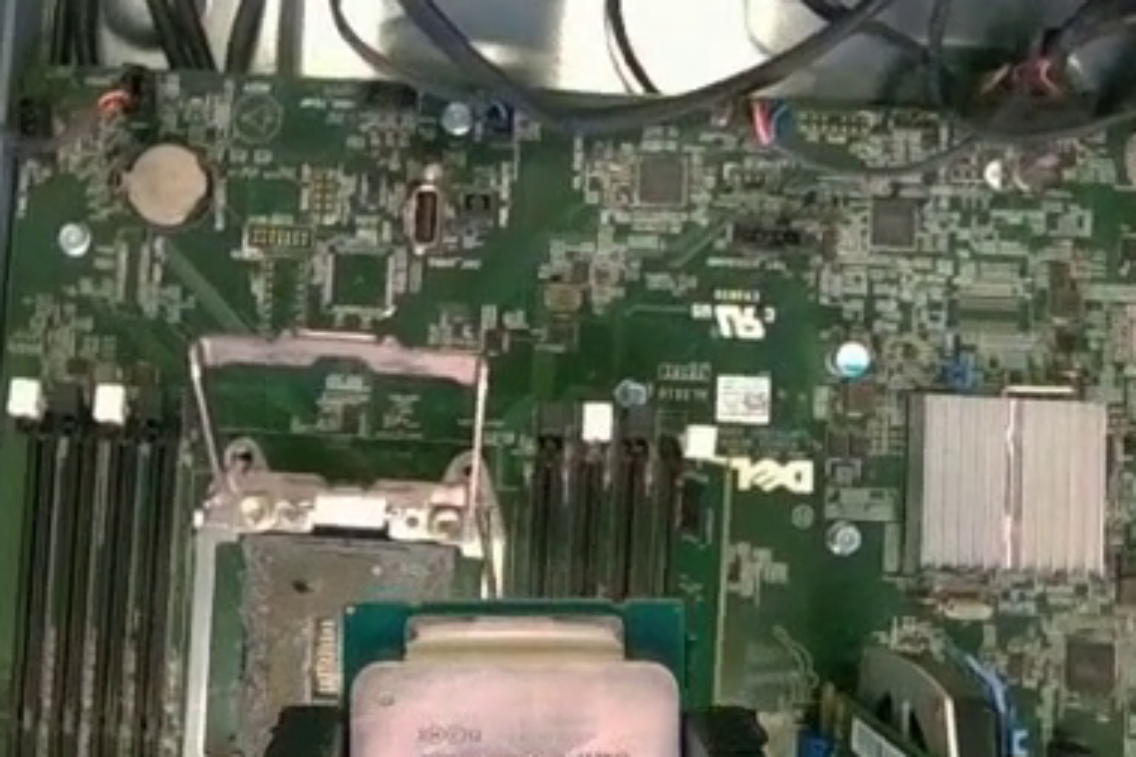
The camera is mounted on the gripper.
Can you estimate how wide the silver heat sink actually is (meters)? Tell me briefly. In reality, the silver heat sink is 0.046 m wide.
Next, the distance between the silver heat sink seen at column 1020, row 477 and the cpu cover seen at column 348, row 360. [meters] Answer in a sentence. The distance of the silver heat sink from the cpu cover is about 0.164 m.
